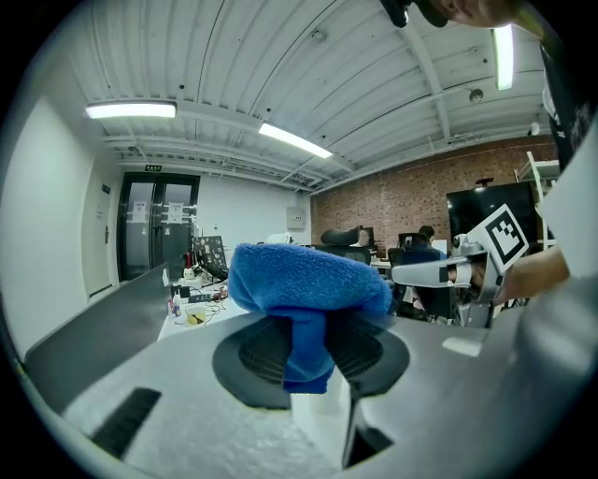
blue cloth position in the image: 307,280
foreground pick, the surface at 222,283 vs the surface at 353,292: the surface at 353,292
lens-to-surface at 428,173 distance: 1.9 m
